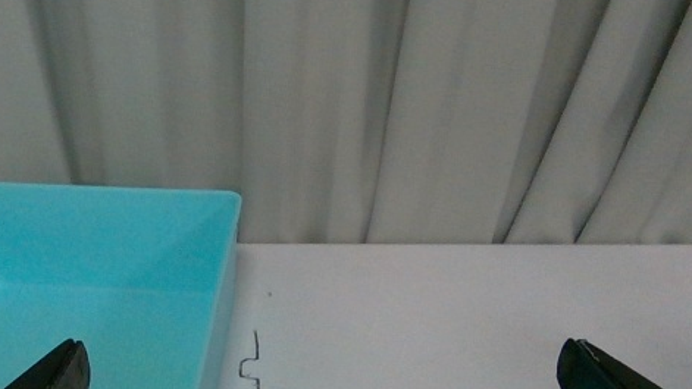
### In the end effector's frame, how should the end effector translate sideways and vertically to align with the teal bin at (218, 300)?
To line the gripper up with the teal bin at (218, 300) in its own frame, it should move 3.6 centimetres left and 15.7 centimetres down.

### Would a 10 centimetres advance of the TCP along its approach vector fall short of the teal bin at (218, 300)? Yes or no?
yes

